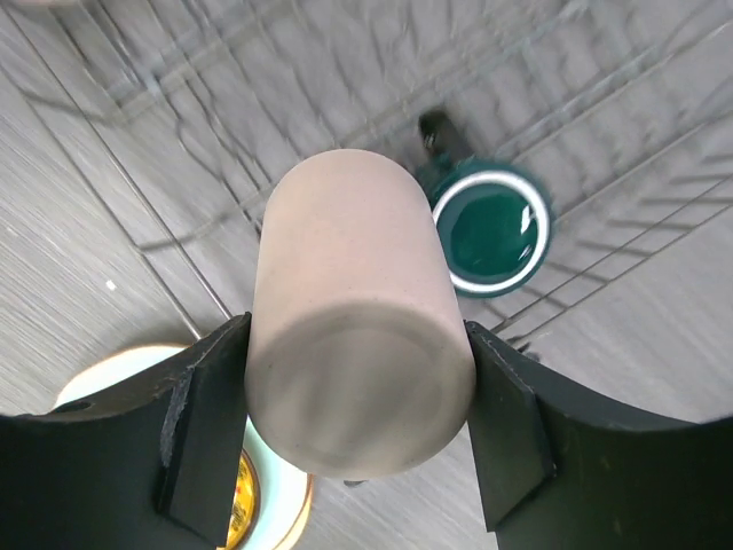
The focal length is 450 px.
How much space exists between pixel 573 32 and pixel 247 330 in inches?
13.24

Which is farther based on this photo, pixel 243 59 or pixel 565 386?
pixel 243 59

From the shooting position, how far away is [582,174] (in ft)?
1.132

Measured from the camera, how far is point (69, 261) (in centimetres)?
34.0

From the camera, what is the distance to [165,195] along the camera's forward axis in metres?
0.336

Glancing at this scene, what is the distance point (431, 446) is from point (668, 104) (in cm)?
35.3

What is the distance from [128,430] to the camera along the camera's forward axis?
65 millimetres

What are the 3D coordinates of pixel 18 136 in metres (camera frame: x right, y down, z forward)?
(-0.256, -0.100, 0.325)

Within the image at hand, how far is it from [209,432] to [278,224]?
0.073 metres

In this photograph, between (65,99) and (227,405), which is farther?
(65,99)

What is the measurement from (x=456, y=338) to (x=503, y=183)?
0.538 ft

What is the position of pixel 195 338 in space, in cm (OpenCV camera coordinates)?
(-13.7, 5.1, 35.4)

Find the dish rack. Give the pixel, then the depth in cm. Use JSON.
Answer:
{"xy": [344, 69], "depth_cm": 32.8}

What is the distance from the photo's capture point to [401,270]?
0.114m

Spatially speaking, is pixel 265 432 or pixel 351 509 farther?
pixel 351 509

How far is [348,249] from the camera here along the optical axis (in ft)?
0.392

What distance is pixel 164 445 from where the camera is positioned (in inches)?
3.00

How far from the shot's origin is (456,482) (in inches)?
15.09

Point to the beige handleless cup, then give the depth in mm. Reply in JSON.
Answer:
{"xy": [344, 265], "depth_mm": 114}
